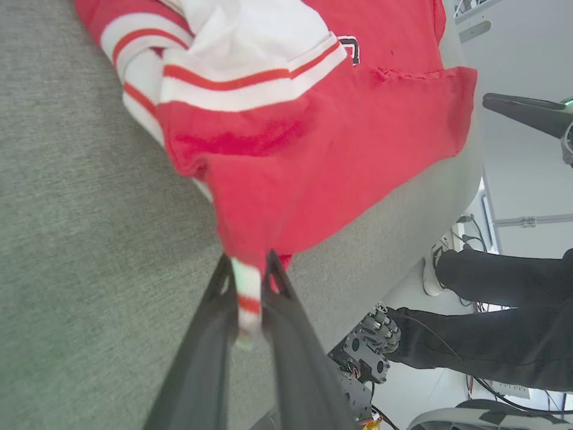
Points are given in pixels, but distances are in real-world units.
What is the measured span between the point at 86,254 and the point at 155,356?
0.06 meters

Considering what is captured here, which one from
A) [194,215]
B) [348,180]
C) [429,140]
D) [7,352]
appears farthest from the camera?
[429,140]

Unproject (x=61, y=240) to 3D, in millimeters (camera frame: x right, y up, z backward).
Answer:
(-94, -11, -112)

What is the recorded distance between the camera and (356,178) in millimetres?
247

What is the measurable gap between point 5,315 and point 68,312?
2.2cm

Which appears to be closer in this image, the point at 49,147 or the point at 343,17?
the point at 49,147

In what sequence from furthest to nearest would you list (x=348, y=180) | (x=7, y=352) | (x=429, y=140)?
(x=429, y=140) → (x=348, y=180) → (x=7, y=352)

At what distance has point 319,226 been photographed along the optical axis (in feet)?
0.71

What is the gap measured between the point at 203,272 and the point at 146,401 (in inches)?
2.64

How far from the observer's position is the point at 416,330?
2.905 feet

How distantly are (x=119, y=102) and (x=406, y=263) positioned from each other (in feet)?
0.97

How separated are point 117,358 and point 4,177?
0.299 feet

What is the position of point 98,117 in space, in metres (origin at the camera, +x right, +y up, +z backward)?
(-0.086, 0.045, -0.123)

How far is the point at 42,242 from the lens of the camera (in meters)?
0.11

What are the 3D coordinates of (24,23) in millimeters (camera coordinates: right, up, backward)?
(-112, 83, -107)

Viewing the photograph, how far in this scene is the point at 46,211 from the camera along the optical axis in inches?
4.30

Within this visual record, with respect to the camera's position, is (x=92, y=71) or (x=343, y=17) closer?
(x=92, y=71)

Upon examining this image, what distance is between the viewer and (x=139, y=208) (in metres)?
0.13

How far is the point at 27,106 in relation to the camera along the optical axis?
4.18 inches

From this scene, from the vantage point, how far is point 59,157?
4.45 inches

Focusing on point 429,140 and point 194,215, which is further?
point 429,140

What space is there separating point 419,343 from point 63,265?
0.95 meters

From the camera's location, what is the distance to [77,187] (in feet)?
0.38
